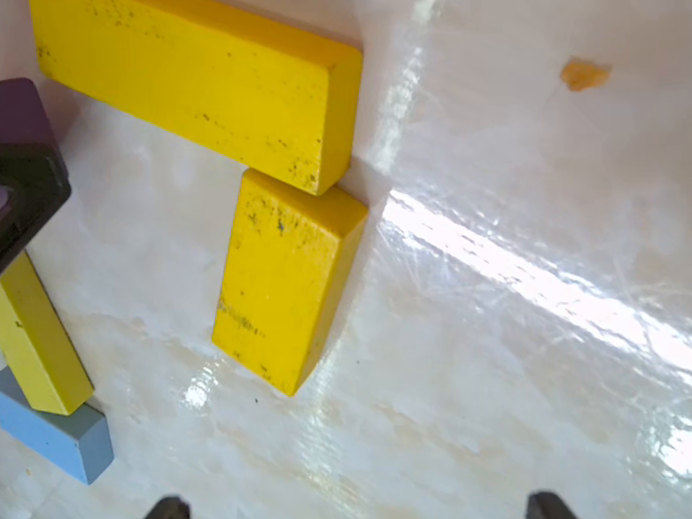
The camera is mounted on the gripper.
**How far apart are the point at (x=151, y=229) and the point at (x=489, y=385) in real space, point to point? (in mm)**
113

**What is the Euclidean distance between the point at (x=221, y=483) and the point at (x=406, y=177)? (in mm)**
158

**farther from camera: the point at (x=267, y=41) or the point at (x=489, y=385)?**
point at (x=489, y=385)

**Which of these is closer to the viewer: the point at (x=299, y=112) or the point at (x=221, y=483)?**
point at (x=299, y=112)

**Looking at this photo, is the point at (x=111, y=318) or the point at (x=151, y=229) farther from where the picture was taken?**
point at (x=111, y=318)

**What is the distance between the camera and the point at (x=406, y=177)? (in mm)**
139

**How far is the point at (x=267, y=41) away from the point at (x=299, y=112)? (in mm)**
16

